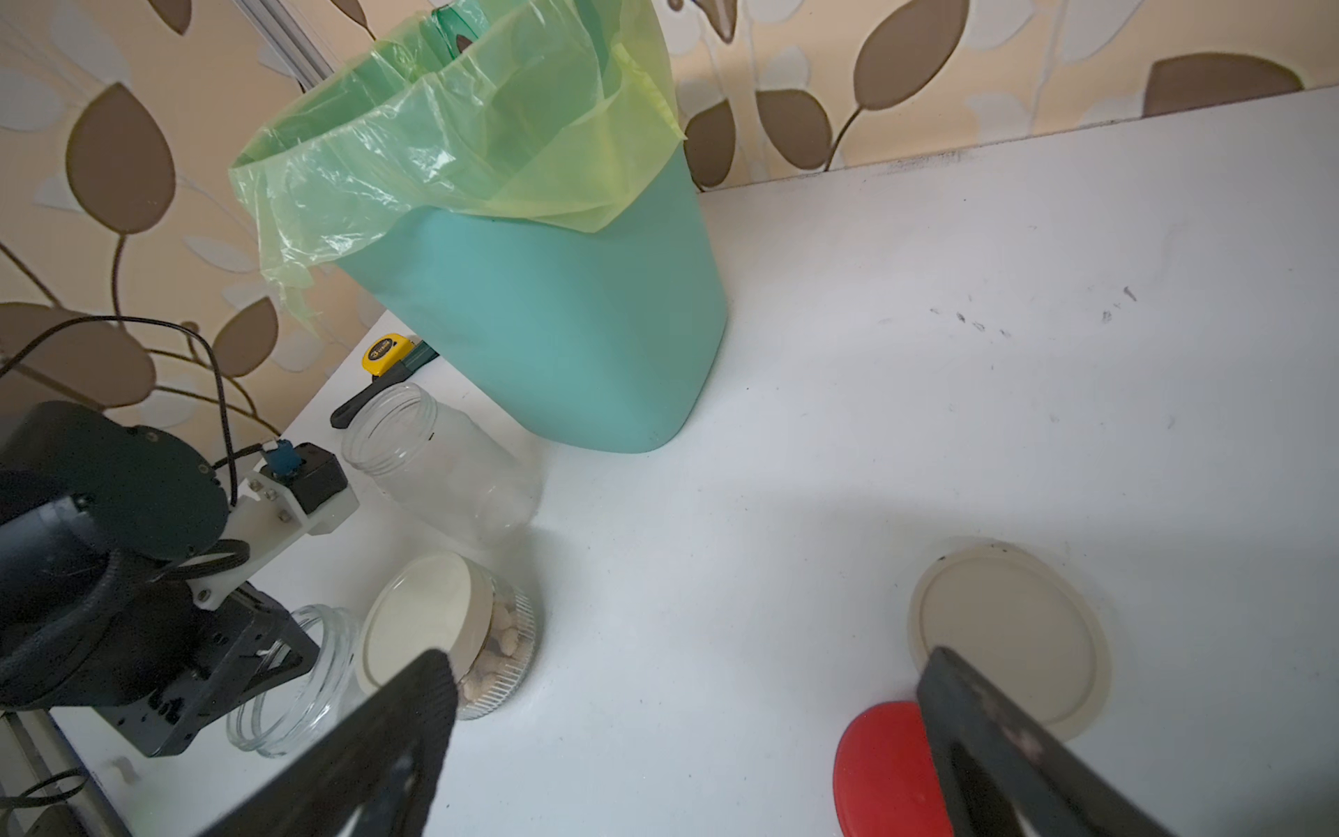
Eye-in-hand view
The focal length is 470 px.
Query: How much length does the jar seen at (415, 443) have? In millimetres, please.
Result: roughly 141 mm
Query: From where this photo was taken, how far away is the jar seen at (415, 443)? In millimetres, please.
Result: roughly 303 mm
Query: camera to the red lid distance pls
In millimetres, please.
Result: roughly 196 mm
